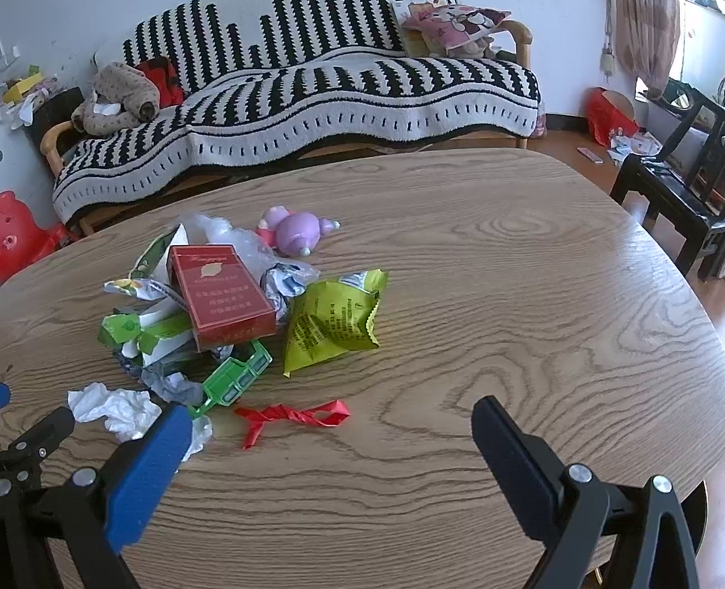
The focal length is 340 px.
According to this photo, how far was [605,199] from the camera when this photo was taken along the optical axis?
1.254ft

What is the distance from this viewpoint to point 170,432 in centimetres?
8.5

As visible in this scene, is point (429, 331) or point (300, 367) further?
point (429, 331)

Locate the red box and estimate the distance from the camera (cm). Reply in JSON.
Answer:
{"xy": [219, 295], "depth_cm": 21.8}

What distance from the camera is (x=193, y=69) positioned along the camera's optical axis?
3.425ft

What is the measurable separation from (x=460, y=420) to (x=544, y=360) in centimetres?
8.6

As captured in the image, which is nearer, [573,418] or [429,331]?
[573,418]

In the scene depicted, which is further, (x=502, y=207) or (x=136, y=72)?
(x=136, y=72)

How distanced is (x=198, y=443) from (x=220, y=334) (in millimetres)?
86

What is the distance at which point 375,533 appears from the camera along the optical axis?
167 mm

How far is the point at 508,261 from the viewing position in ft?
1.03

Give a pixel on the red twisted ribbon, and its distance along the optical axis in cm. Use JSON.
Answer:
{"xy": [292, 417], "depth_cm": 21.6}

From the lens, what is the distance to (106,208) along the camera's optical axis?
2.862 feet

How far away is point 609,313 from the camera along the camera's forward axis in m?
0.26

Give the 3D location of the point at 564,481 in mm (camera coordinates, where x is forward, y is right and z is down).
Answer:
(63, 51, 44)

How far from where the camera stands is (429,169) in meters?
0.45

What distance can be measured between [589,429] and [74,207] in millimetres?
1362

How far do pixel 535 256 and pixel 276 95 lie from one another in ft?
2.69

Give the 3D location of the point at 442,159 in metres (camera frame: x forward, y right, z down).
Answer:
(0.467, 0.121, -0.199)
